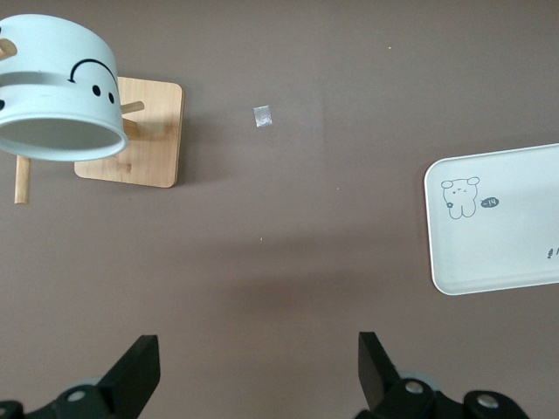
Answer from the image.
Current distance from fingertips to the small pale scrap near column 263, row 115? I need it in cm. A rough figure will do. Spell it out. forty-two centimetres
